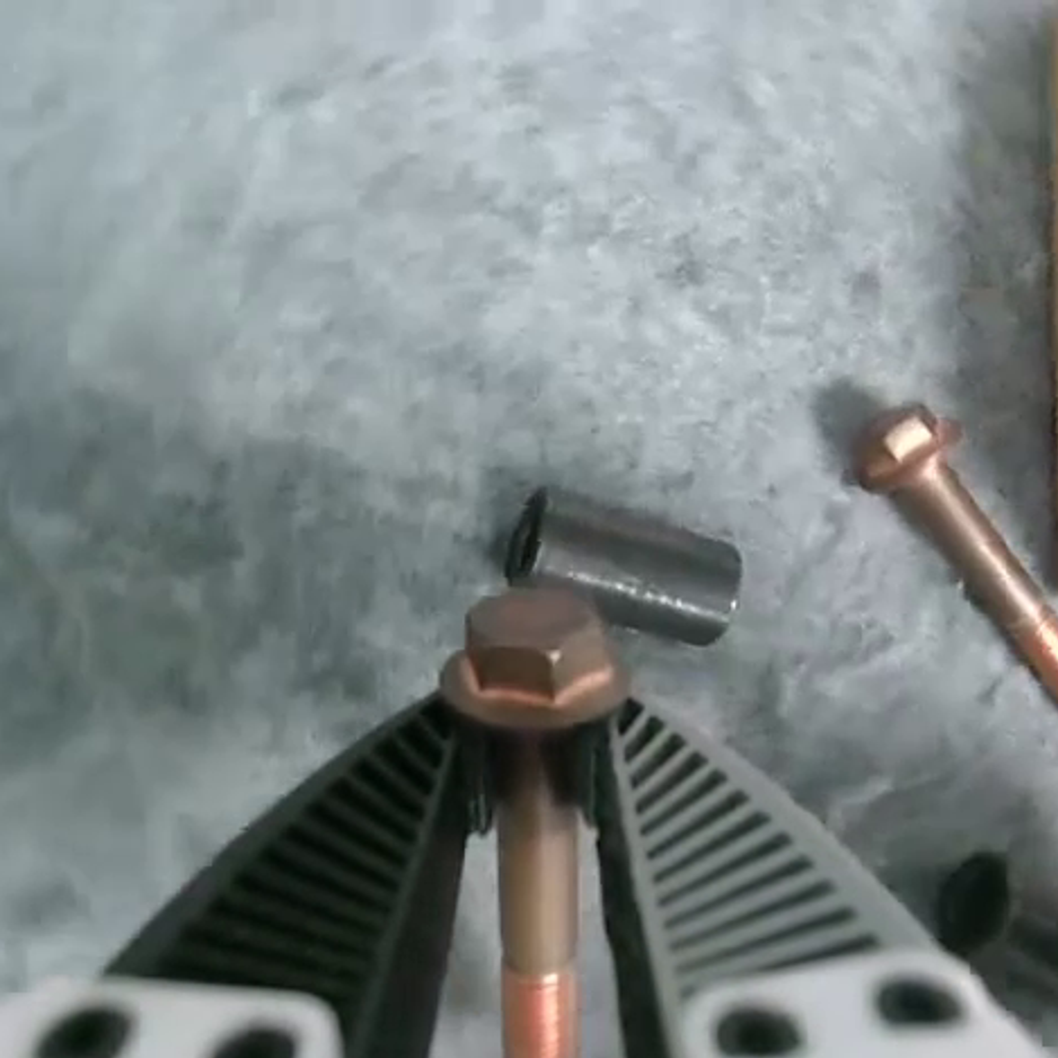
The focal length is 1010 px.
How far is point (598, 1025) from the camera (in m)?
0.15
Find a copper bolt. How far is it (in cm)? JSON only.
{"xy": [535, 677], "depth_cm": 10.6}
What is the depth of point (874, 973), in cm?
7.5
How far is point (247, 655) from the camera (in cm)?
15.0
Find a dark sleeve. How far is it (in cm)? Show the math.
Position in the image: (630, 565)
Endpoints: (515, 530), (737, 604)
Size in the image = √((737 - 515)² + (604 - 530)²) = 234 px
Real size ≈ 3.8 cm
Distance = focal length × real size / size in the image = 1010 × 3.8 / 234 = 16.4 cm
